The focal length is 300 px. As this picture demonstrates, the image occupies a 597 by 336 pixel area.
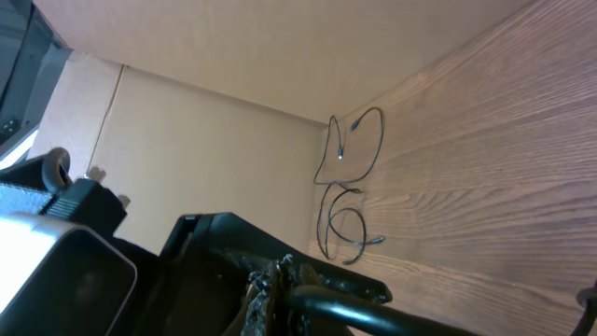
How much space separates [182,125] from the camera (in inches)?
36.13

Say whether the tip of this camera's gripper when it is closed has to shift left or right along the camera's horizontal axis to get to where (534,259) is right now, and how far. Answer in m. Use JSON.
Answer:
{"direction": "right", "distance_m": 0.282}

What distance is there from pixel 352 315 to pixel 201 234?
9.4cm

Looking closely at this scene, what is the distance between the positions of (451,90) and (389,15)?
0.169 m

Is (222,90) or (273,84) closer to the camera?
(273,84)

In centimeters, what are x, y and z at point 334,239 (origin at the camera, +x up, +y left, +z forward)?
(-20.0, -10.5, 83.1)

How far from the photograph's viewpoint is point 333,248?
82.7 cm

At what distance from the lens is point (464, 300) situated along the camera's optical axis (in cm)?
43.0

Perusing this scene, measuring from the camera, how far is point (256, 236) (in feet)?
0.438

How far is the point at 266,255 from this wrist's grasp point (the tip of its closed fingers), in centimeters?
3.6

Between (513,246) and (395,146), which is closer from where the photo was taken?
(513,246)

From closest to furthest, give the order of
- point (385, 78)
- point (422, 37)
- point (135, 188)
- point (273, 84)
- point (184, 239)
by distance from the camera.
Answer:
point (184, 239) < point (422, 37) < point (385, 78) < point (273, 84) < point (135, 188)

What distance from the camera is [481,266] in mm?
415

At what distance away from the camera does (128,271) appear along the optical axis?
0.105 m

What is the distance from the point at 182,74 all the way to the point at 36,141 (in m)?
0.422

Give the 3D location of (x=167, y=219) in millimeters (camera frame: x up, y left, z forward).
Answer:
(-152, 367, 861)

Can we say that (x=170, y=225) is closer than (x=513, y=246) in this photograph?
No

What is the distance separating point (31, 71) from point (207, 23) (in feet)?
10.410

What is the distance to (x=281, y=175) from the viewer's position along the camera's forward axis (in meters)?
0.994

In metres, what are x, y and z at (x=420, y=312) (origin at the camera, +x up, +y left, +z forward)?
(-0.243, -0.206, 0.501)

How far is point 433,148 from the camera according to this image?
54.5 centimetres

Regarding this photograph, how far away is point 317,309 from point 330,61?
0.629 m

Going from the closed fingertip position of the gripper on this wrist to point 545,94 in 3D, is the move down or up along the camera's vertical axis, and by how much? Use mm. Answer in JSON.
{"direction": "up", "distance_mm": 125}

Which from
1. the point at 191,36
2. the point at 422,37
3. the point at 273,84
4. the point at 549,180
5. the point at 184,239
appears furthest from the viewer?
the point at 273,84

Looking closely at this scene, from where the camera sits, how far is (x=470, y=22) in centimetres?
47.2

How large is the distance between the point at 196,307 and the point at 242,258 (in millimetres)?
28

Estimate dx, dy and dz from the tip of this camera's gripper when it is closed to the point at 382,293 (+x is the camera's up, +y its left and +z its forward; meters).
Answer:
(-0.014, -0.034, 0.022)
